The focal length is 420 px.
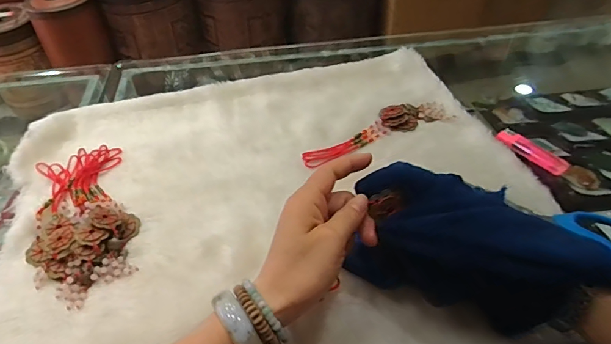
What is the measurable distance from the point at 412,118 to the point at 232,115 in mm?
238

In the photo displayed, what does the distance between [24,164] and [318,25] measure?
4.934ft

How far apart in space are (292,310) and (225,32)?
1.645 m

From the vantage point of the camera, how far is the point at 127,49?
5.556 feet

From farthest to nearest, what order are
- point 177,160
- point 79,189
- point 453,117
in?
1. point 453,117
2. point 177,160
3. point 79,189

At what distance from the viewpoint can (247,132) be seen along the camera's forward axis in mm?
529

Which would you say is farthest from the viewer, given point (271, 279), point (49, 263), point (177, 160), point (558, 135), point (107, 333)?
point (558, 135)

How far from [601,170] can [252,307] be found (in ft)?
1.959

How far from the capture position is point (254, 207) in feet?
1.449

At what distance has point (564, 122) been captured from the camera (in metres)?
0.750

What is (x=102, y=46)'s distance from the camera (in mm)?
1658

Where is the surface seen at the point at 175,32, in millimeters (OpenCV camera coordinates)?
(-570, -612, 1772)

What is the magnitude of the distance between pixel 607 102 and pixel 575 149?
170 mm

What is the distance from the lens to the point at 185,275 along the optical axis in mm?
386

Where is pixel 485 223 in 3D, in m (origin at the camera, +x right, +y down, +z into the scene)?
(0.126, 0.037, 0.310)

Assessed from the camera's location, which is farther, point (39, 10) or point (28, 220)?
point (39, 10)

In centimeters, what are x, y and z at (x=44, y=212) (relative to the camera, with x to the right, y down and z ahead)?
(-28.2, 4.4, 42.9)

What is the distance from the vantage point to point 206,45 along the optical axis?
6.015 ft

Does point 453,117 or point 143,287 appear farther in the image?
point 453,117

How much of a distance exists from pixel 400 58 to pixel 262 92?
21.3cm

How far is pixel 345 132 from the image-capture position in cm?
54.4

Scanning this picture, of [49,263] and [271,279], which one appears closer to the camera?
[271,279]

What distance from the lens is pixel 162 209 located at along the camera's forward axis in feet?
1.457
